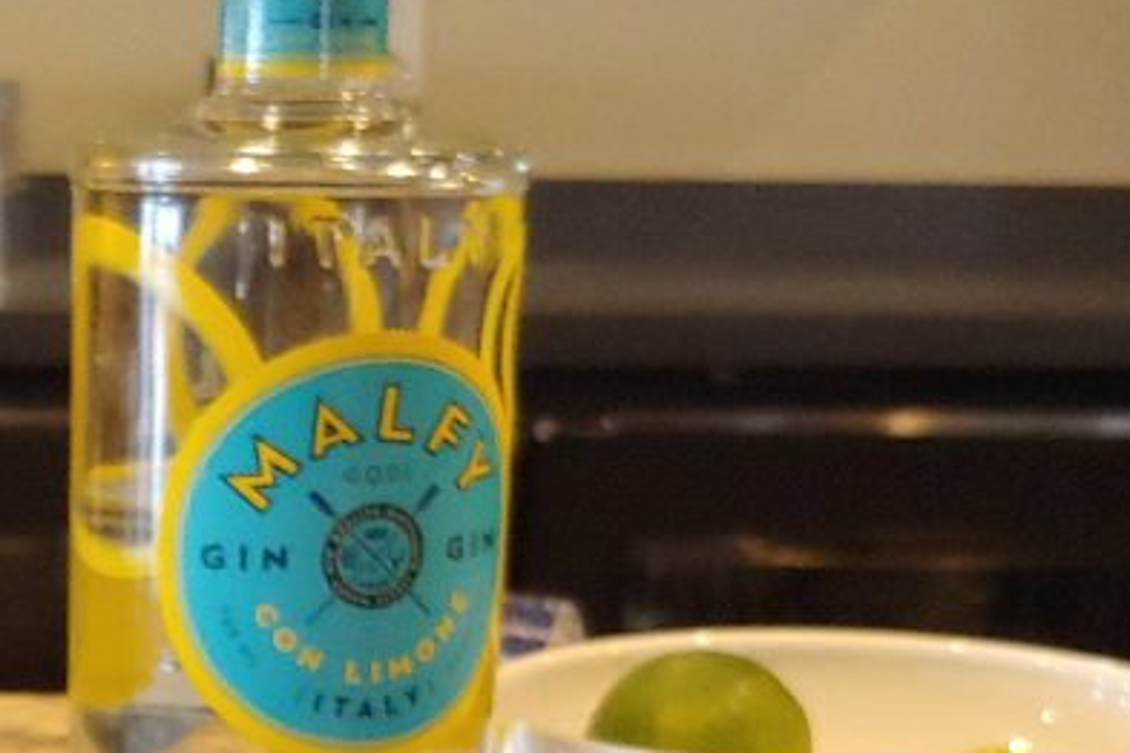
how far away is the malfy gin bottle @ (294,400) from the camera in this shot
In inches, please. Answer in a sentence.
That's 29.1 in.
